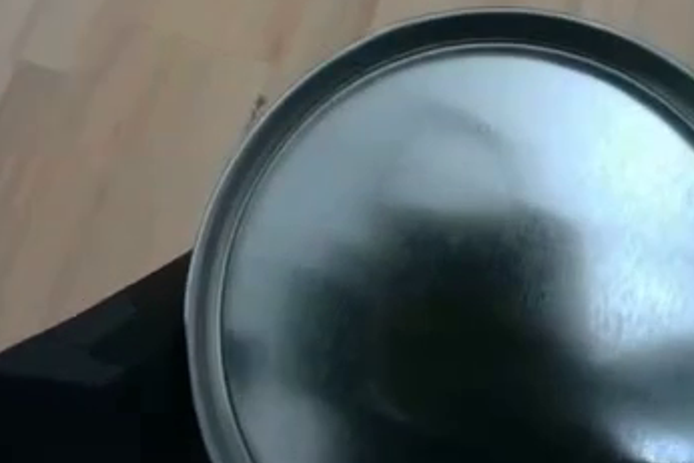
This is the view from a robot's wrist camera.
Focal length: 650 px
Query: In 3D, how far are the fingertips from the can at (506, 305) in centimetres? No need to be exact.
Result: 4
